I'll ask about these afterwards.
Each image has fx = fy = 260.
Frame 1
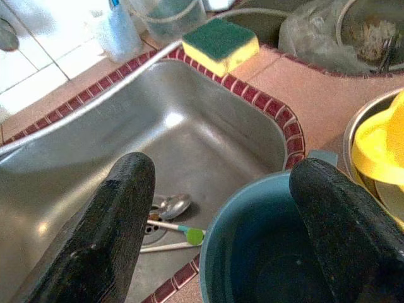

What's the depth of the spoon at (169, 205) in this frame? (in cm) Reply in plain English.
Around 41.2 centimeters.
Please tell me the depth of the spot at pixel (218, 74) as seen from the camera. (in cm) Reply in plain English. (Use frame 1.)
About 33.3 centimeters.
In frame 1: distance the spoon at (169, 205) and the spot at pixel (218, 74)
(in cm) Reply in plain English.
I'd say 21.9 centimeters.
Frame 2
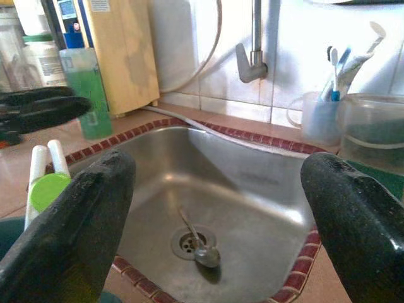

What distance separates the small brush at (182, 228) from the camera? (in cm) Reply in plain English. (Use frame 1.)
The small brush at (182, 228) sits about 39.0 centimeters away.
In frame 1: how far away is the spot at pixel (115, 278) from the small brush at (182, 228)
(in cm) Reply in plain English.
Best guess: 33.8 centimeters.
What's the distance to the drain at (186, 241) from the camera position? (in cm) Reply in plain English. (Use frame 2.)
Looks like 46.7 centimeters.
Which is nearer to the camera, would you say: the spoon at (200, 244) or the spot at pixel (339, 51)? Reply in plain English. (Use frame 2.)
That's the spot at pixel (339, 51).
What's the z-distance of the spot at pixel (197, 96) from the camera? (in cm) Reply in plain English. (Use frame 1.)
It's 42.0 centimeters away.
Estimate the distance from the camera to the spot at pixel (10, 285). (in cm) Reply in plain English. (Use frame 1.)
It's about 33.2 centimeters away.
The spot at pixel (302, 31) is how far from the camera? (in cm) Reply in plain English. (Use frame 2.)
Roughly 43.2 centimeters from the viewpoint.
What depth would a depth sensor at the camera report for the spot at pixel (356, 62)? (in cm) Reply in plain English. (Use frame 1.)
Its depth is about 45.9 centimeters.
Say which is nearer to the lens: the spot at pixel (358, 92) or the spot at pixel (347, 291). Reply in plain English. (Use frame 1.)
The spot at pixel (347, 291) is closer.
